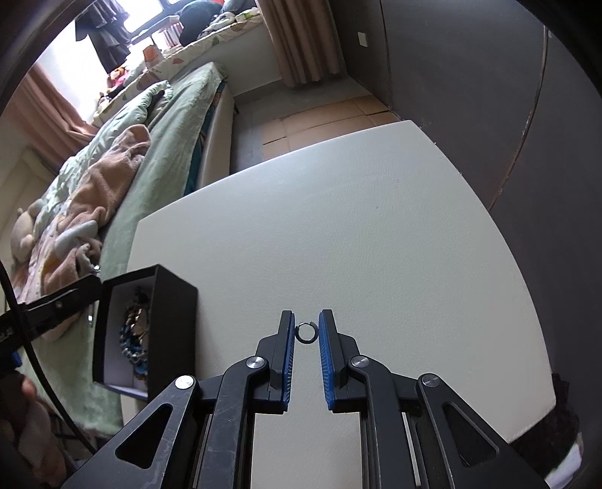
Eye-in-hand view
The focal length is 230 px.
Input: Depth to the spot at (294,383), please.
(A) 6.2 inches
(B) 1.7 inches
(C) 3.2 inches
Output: A
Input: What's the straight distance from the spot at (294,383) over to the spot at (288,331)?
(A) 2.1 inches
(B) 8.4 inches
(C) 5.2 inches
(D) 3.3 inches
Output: D
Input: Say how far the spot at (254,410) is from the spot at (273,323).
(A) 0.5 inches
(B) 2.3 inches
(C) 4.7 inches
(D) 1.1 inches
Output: C
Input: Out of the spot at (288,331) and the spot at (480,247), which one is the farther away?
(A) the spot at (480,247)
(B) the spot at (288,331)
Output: A
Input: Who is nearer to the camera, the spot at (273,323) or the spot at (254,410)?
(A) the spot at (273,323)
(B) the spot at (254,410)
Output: B
